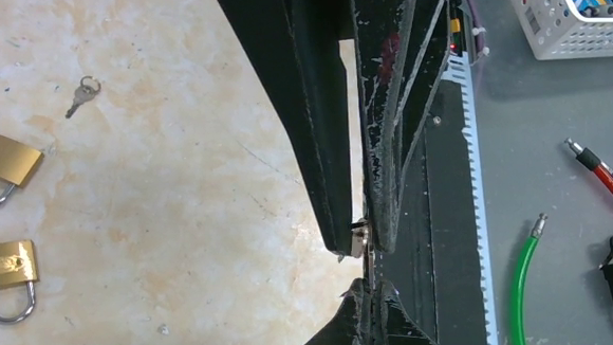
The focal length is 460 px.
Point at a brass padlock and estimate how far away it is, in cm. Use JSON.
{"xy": [5, 159], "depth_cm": 34.1}
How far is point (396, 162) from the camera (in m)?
0.133
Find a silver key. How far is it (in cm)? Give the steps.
Location: (90, 86)
Endpoints: (68, 118), (94, 79)
Span in pixels = √((94 − 68)² + (118 − 79)²) = 47 px
True span ≈ 4.1 cm
Distance from the camera = focal length × true span / span in pixels = 460 × 4.1 / 47 = 40.1 cm
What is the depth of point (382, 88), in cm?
11.3
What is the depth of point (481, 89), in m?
0.539
